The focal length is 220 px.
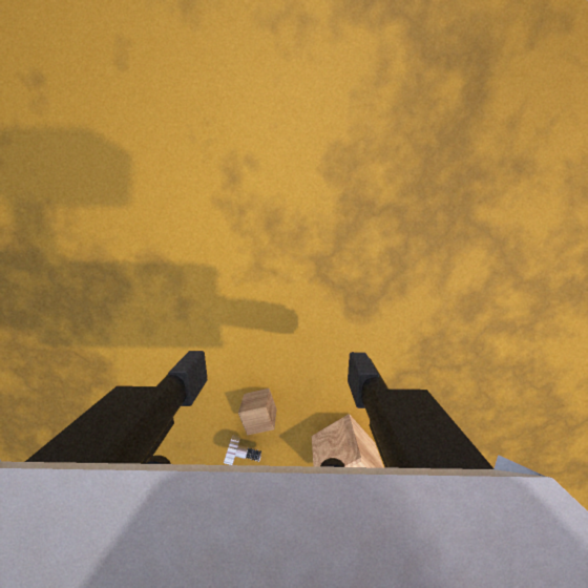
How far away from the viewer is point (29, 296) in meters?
0.15

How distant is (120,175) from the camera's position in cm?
12.9

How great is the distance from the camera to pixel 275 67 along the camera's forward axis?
114mm

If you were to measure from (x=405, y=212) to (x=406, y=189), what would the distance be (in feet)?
0.04

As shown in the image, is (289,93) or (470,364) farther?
(470,364)

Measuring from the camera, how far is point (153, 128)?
122 millimetres

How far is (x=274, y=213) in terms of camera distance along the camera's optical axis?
13.4 centimetres

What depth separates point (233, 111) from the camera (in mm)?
120

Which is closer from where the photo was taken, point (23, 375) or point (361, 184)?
point (361, 184)

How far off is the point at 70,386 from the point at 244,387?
0.14m

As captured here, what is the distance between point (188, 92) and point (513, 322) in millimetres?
246

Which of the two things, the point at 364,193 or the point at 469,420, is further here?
the point at 469,420

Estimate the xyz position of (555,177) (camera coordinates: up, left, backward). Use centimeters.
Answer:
(6.7, -15.0, -12.6)

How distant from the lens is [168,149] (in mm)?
125

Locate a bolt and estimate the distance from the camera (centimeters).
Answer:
[240,452], 17.2 centimeters

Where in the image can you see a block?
(257,412)

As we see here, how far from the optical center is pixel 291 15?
4.25 inches

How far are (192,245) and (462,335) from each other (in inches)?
7.61

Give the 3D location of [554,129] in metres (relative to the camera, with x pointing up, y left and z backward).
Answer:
(0.089, -0.142, -0.120)
